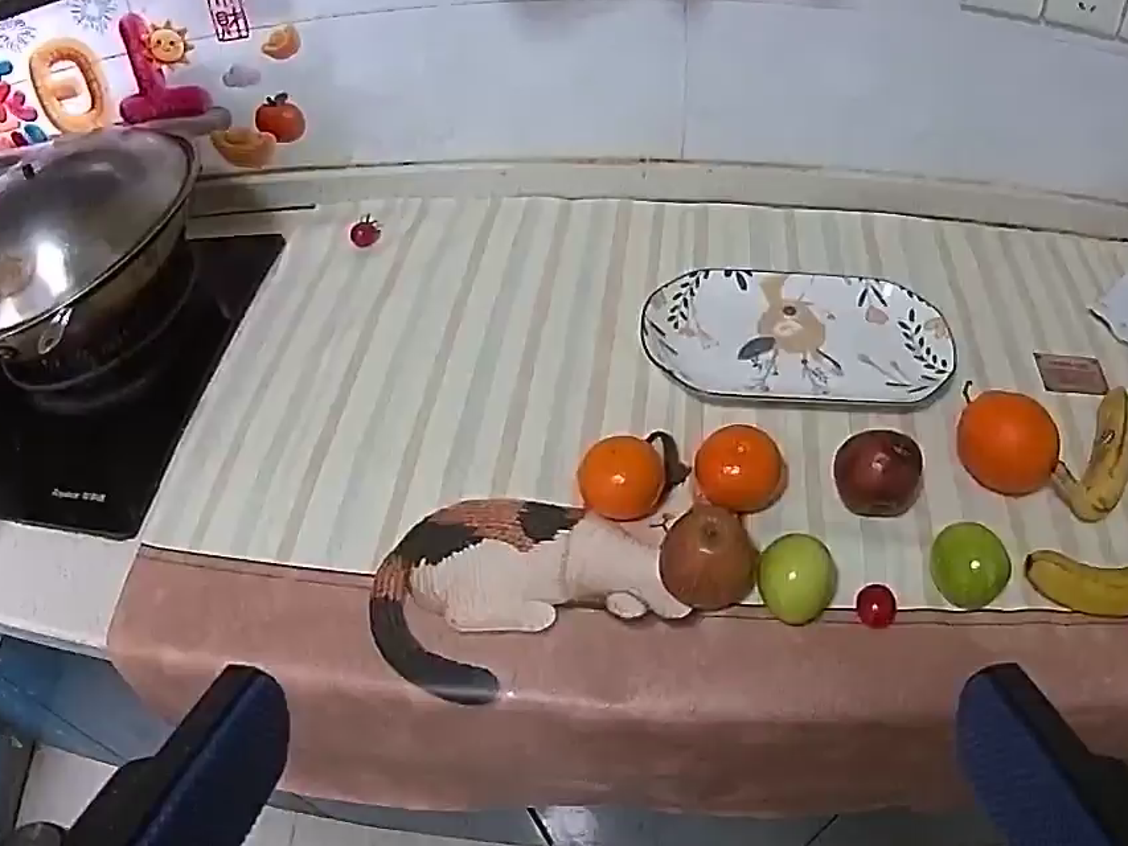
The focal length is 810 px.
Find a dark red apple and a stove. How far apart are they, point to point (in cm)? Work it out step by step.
Dark red apple: at (876, 471), depth ≈ 55.3 cm
Stove: at (20, 395), depth ≈ 69.0 cm
Offset across the image ≈ 81.8 cm
Depth offset = 69.0 − 55.3 = 13.7 cm
Distance = √(offset across the image² + depth offset²) = √(81.8² + 13.7²) = 82.9 cm
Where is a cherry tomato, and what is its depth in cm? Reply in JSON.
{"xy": [876, 607], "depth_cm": 52.4}
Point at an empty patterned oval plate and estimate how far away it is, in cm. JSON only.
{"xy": [798, 335], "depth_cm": 70.6}
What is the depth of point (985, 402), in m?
0.583
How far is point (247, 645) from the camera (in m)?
0.530
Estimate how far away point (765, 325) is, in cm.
71.5
